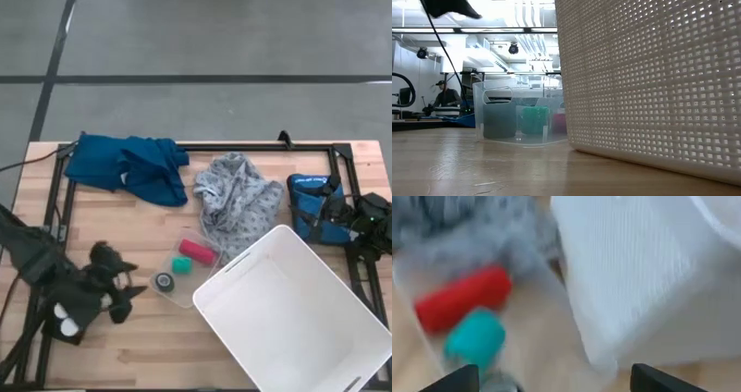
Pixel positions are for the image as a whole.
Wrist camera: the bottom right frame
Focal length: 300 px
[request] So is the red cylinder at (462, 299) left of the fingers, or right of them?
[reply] To grasp the red cylinder at (462, 299), the jaws have to slide left.
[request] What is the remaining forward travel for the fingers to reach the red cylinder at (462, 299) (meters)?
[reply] Looking down the gripper's axis, the fingertips are behind the red cylinder at (462, 299) by 0.211 m.
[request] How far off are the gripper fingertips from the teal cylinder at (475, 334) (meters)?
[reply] The distance separating the teal cylinder at (475, 334) from the fingertips is 0.189 m.
